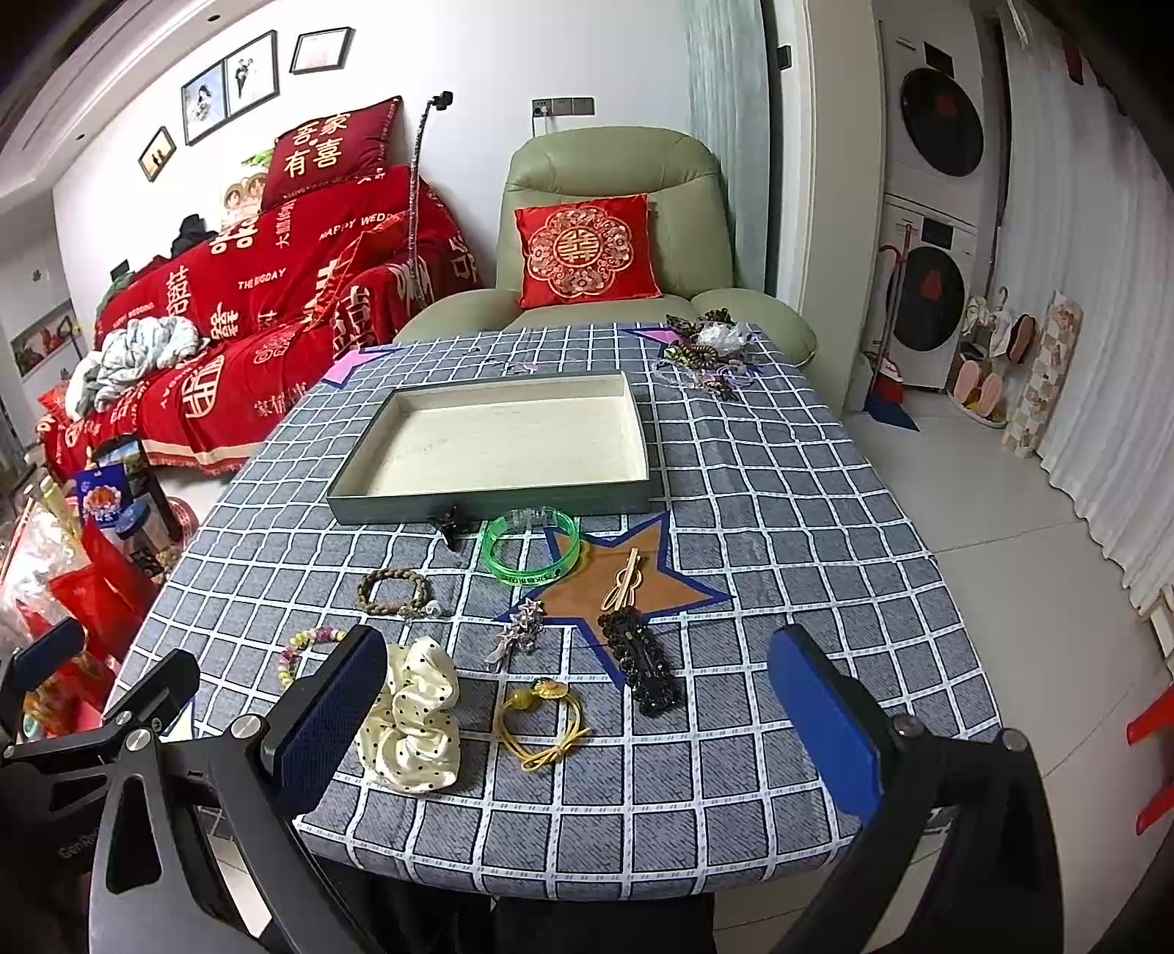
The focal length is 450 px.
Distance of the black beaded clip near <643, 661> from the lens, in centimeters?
27.2 centimeters.
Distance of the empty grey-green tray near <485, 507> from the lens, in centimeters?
37.4 centimeters.
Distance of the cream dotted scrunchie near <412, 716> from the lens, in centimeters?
21.4 centimeters.
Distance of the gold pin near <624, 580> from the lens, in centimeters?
32.6 centimeters.
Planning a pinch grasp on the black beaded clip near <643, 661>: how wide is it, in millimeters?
31 millimeters.
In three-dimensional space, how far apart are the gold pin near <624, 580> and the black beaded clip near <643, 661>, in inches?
2.7 inches.
